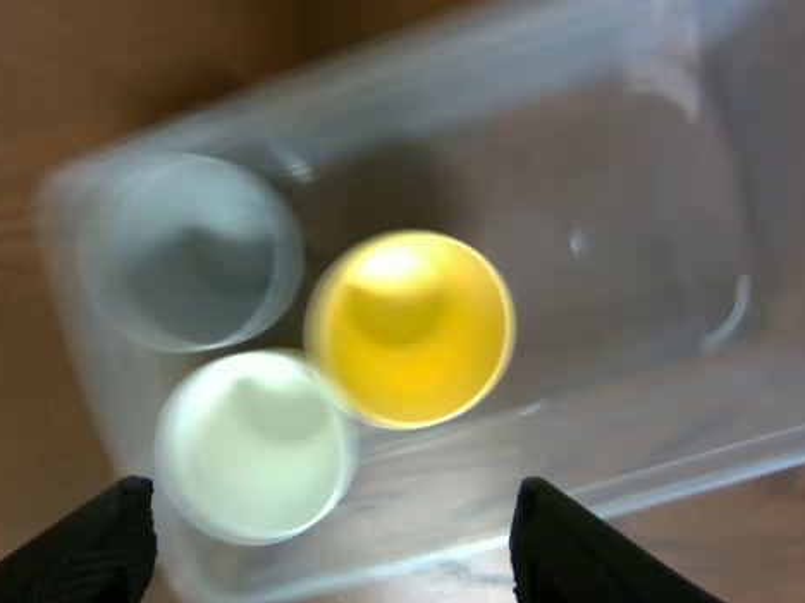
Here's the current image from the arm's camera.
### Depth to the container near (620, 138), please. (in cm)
29 centimeters.

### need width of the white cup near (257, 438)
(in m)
0.08 meters.

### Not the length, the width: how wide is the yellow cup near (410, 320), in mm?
76 millimeters.

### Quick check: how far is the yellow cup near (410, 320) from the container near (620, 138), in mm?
161 millimeters.

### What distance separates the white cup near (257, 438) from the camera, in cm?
23 centimeters.

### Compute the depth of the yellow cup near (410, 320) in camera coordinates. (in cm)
24 centimeters.

